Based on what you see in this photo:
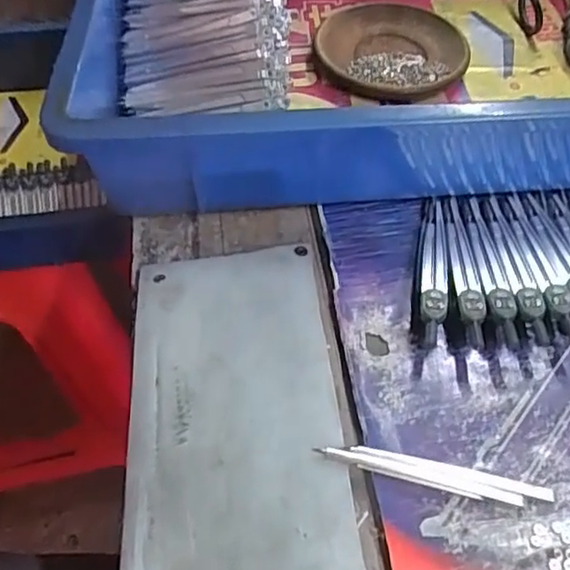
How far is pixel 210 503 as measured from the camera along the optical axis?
0.892 ft

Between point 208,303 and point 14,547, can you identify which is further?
point 14,547

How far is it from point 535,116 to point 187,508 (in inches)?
10.18

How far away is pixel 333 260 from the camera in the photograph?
353mm

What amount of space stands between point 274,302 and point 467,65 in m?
0.244

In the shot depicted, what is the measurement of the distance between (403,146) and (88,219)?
28.9cm

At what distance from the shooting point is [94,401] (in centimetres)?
75.0

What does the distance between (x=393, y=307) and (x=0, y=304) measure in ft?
1.364

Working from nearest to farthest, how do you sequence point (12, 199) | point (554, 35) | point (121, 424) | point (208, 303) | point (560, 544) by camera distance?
point (560, 544), point (208, 303), point (554, 35), point (12, 199), point (121, 424)

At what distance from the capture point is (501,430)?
29.2 cm

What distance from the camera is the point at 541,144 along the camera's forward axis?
0.352 m

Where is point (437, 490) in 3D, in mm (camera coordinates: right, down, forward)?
(68, 91, 275)

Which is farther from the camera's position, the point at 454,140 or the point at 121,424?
the point at 121,424

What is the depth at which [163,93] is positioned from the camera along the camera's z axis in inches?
15.63

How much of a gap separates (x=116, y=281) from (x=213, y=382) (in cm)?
45.8

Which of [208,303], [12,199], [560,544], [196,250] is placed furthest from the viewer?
[12,199]

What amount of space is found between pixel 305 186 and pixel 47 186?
1.122 feet

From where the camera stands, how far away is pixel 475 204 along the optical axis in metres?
0.369

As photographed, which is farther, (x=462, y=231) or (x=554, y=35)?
(x=554, y=35)

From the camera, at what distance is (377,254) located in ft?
1.172

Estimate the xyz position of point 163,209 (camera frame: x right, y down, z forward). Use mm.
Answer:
(-70, -45, 373)

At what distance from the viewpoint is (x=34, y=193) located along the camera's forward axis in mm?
609

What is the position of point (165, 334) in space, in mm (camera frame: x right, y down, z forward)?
(-58, 24, 323)
